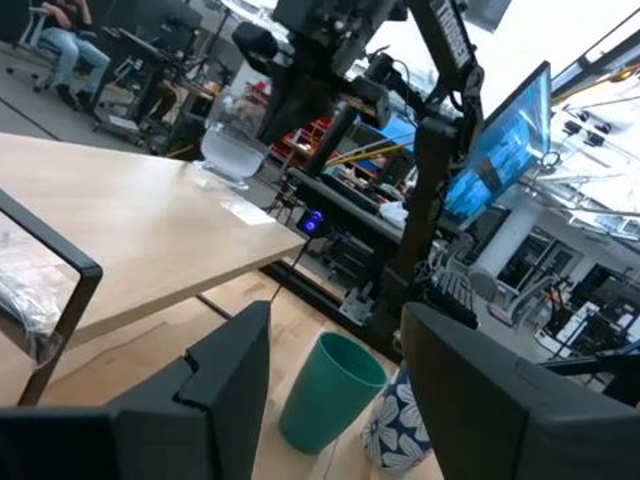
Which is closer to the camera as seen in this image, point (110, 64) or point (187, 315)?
point (187, 315)

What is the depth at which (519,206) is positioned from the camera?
160.22 inches

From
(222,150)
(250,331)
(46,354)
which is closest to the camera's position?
(250,331)

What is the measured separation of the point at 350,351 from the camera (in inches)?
17.95

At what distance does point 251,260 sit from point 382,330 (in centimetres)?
46.5

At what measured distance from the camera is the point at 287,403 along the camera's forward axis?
0.442 metres

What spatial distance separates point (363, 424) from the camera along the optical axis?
1.727ft

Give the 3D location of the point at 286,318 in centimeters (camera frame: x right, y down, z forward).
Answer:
(-5.6, 12.6, 69.5)

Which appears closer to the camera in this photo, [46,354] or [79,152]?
[46,354]

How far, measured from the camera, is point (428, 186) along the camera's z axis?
64.0 cm

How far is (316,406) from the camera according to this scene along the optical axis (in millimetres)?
417

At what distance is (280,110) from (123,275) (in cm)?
24.5

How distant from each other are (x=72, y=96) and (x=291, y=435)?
4.026m

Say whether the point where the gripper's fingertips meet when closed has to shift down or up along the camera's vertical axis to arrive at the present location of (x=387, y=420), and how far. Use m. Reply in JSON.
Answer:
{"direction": "down", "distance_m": 0.179}

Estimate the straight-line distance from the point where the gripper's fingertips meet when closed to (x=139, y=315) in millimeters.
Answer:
160

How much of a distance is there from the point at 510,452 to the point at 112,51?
4.260 m

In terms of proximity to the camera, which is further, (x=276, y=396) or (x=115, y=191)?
(x=276, y=396)

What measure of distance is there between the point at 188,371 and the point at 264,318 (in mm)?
27

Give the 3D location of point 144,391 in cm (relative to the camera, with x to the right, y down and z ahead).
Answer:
(-2.6, 2.2, 6.1)

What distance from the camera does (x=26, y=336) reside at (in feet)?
0.526

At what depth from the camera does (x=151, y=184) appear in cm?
42.3

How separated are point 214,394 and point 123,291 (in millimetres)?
191

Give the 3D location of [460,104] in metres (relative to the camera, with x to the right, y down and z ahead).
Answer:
(0.189, -0.183, 0.594)

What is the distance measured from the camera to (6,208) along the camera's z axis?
0.551 feet

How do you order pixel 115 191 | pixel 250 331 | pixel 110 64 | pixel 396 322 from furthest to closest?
pixel 110 64, pixel 396 322, pixel 115 191, pixel 250 331

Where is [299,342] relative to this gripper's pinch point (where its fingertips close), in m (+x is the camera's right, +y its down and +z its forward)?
(-0.037, 0.134, 0.540)

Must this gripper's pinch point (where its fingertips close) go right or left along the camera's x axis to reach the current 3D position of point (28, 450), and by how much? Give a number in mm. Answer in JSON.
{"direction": "left", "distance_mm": 29}
